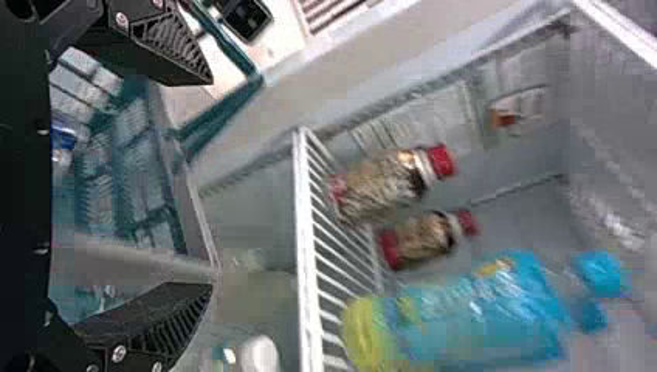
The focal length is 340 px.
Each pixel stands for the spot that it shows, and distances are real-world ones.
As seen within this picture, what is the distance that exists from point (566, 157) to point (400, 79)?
289mm

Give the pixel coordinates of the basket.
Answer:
(124, 179)

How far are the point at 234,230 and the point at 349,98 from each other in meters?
0.30

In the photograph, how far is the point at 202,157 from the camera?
420 mm

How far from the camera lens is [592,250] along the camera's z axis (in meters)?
0.48

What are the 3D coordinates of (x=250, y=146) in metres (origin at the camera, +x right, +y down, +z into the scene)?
(-0.103, -0.047, 0.413)

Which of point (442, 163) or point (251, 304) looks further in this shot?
point (251, 304)

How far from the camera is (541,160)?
489 mm

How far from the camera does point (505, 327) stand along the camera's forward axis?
234mm

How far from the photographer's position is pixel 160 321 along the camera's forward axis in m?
0.13

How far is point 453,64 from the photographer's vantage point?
1.155ft

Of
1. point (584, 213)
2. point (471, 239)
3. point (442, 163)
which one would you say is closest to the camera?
point (442, 163)

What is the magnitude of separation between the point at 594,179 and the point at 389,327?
0.33 m

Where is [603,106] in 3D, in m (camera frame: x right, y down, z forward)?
(0.253, -0.074, 0.313)

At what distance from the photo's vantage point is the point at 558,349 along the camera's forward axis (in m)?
0.32

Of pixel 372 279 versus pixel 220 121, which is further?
pixel 372 279

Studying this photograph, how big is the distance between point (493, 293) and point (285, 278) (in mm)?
348

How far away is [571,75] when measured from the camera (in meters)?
0.35
